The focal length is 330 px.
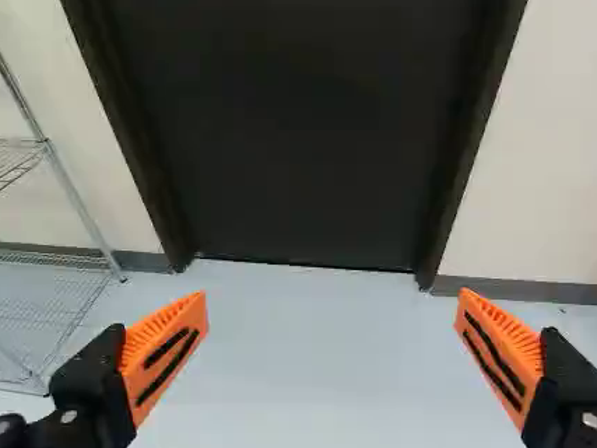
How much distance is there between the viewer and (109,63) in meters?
0.855

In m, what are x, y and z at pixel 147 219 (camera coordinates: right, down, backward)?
(-0.531, -0.017, -1.214)

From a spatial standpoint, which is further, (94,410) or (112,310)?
(112,310)

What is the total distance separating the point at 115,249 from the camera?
1.320 m

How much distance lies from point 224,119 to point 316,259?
0.608m

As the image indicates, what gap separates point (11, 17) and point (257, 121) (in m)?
0.614

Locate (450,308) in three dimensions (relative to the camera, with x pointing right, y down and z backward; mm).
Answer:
(537, 299, -1134)

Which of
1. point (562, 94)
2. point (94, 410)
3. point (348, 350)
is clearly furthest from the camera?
point (348, 350)

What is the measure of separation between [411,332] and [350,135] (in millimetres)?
665

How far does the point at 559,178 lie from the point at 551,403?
998 mm

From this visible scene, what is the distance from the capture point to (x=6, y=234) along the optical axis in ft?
4.422

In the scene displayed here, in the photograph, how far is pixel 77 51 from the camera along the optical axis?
0.853 metres

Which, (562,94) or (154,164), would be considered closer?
(562,94)

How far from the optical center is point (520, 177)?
87.3cm

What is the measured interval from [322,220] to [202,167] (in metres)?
0.429

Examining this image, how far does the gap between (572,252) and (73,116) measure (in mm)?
1569

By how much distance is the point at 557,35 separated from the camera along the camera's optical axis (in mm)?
653

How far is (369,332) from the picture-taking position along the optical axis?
3.533 ft

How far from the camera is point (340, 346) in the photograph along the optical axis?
3.423 feet

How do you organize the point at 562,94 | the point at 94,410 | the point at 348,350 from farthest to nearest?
the point at 348,350
the point at 562,94
the point at 94,410

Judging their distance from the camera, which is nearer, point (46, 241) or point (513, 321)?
point (513, 321)

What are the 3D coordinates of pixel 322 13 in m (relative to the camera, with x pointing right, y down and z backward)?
(0.054, -0.478, -0.747)

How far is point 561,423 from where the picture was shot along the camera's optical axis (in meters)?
0.100
